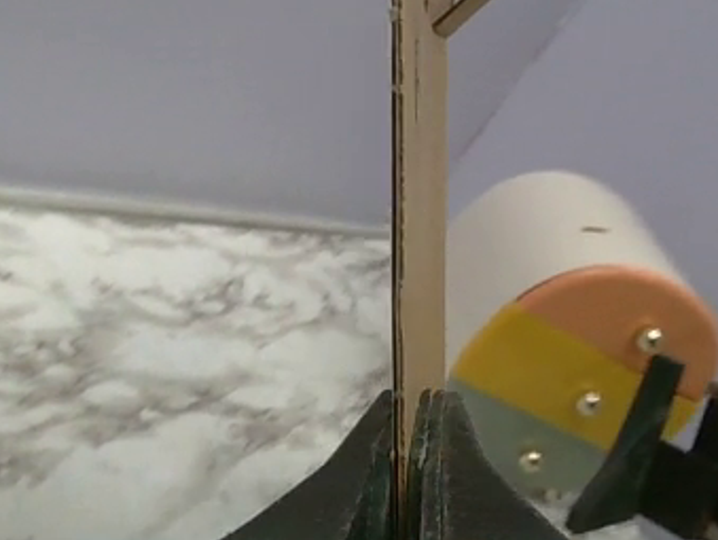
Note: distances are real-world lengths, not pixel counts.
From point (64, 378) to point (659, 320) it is 439 mm.
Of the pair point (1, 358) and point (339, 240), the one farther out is point (339, 240).
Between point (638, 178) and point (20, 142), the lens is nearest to point (20, 142).
